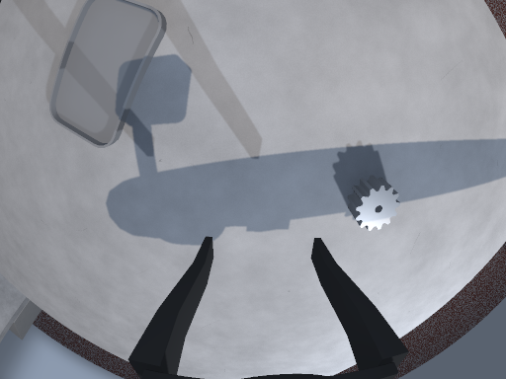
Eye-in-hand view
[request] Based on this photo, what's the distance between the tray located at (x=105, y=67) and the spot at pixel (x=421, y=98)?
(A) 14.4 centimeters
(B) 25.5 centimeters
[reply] B
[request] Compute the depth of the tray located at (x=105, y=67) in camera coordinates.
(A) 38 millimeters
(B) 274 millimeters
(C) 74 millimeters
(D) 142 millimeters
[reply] D
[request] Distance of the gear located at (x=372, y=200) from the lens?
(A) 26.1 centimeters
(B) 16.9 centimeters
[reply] B
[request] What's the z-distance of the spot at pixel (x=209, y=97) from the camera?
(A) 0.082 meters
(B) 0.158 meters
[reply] B
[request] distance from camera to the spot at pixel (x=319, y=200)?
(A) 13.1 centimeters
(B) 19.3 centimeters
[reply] B
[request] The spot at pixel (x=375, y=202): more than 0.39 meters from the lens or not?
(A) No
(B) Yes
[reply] A
